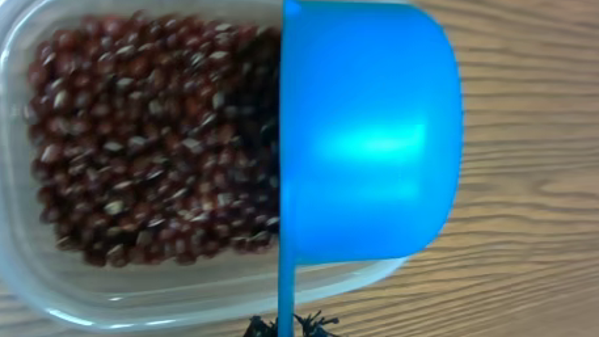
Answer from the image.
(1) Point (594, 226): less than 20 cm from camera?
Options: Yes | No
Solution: No
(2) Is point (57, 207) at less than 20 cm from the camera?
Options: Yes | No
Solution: Yes
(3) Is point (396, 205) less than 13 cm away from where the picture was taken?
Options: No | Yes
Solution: Yes
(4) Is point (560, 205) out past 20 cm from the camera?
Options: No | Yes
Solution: Yes
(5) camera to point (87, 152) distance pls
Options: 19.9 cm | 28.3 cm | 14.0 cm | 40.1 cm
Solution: 14.0 cm
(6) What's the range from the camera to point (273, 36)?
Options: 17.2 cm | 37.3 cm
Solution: 17.2 cm
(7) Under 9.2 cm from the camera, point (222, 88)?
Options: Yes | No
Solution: No
